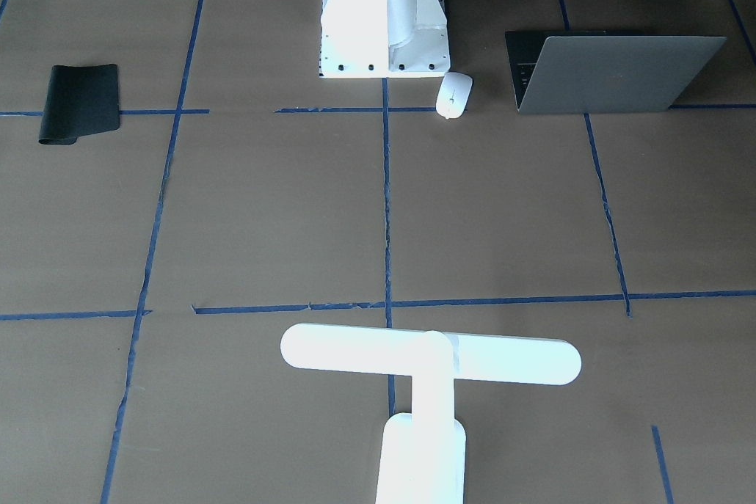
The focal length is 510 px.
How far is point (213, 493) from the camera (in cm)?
71.3
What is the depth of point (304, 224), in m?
0.889
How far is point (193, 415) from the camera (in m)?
0.752
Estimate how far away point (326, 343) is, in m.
0.465
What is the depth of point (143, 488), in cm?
70.9
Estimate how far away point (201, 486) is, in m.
0.717
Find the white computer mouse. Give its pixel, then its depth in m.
(453, 92), 0.992 m
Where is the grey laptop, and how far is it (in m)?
(558, 71), 0.877 m
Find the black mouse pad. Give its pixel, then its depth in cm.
(80, 100), 97.5 cm
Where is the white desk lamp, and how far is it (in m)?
(423, 453), 0.423 m
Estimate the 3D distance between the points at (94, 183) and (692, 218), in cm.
108.2
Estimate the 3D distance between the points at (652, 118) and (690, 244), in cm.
27.5
